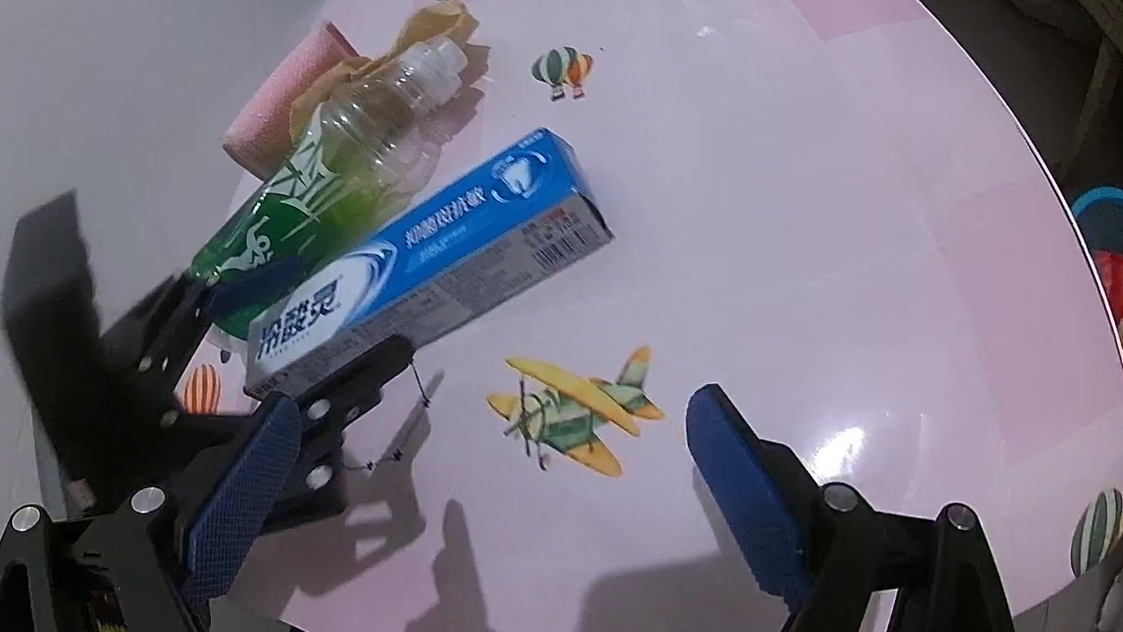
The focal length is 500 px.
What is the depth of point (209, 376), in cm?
33.7
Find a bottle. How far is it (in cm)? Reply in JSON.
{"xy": [365, 154], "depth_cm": 27.1}
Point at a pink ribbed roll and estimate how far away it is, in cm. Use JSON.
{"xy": [257, 139], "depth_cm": 28.4}
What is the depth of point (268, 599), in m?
0.207
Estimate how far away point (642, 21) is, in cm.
26.4
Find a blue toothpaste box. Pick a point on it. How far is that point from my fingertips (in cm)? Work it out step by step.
Where the fingertips would meet: at (492, 399), depth ≈ 12.9 cm
Blue toothpaste box: at (518, 217), depth ≈ 19.5 cm
Forward = object depth − fingertip depth = 19.5 − 12.9 = 6.6 cm
Right of the fingertips ≈ 1.1 cm
Down from the fingertips ≈ -5.4 cm
Distance = √(forward² + right² + down²) = √(6.6² + 1.1² + (-5.4)²) = 8.6 cm
